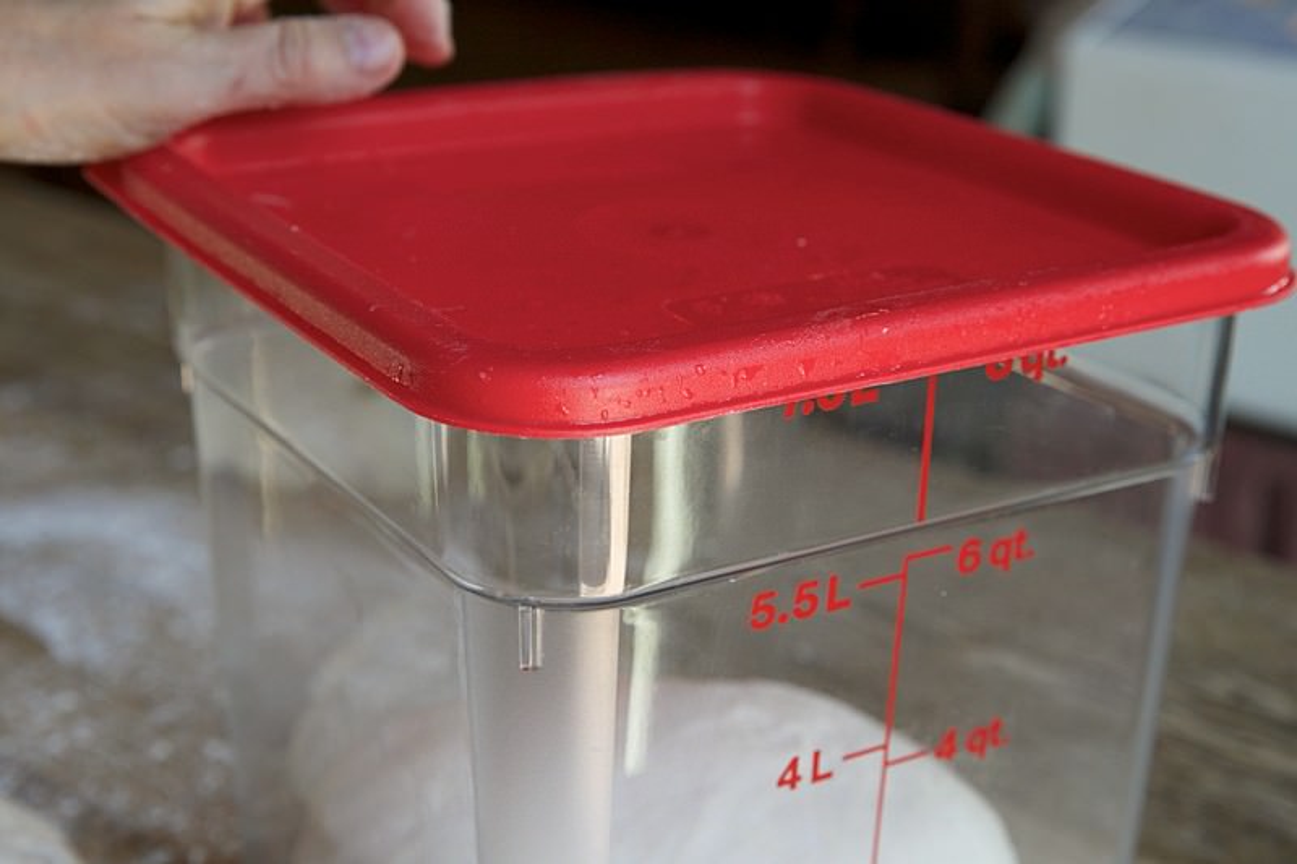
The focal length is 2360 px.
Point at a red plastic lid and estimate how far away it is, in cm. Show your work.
Pixel: (681, 243)
Edge pixels: (98, 179), (1281, 260)
Size in the image = √((1281 − 98)² + (260 − 179)²) = 1186 px
True size ≈ 29.5 cm
Distance from the camera = focal length × true size / size in the image = 2360 × 29.5 / 1186 = 58.7 cm
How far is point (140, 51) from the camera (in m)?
0.641
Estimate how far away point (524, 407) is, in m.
0.486
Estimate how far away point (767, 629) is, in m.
0.559
